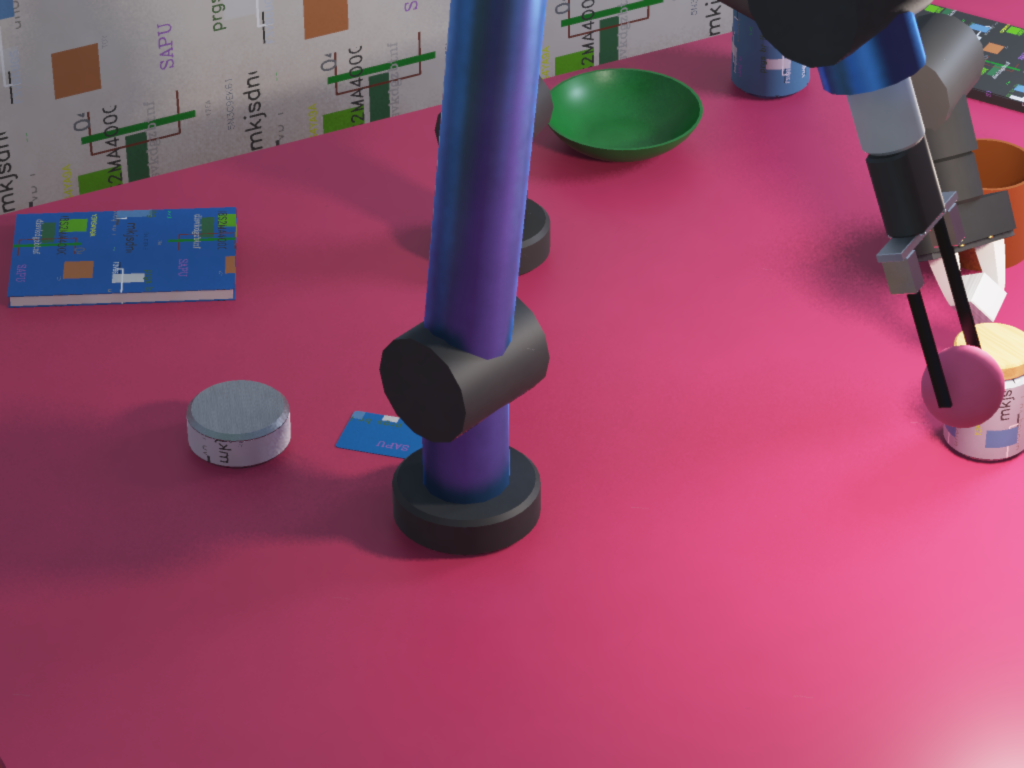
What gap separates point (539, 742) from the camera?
8.500 ft

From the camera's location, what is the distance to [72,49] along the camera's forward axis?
3498mm

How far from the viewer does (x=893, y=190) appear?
2300 millimetres

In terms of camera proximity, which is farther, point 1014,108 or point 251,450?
point 1014,108

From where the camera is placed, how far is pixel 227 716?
2617 millimetres

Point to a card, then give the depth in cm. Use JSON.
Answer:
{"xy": [379, 435], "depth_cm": 290.9}

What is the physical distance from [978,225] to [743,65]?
19.84 inches

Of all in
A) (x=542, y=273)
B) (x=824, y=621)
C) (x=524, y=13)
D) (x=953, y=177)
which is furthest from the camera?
(x=542, y=273)

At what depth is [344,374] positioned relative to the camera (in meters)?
2.98

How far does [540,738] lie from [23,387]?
2.073ft

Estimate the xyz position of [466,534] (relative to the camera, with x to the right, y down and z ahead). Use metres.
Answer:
(-0.036, 0.119, 2.760)

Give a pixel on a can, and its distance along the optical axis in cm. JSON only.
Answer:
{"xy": [238, 424], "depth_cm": 286.4}

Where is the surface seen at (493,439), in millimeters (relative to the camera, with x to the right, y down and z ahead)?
(-15, 44, 2748)

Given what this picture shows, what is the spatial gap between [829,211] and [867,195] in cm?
4.6

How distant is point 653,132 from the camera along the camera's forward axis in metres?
3.30

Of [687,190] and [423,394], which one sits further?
[687,190]

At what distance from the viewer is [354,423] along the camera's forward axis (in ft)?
9.59

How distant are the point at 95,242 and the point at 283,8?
0.54 metres

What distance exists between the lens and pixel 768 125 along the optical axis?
332.0 cm
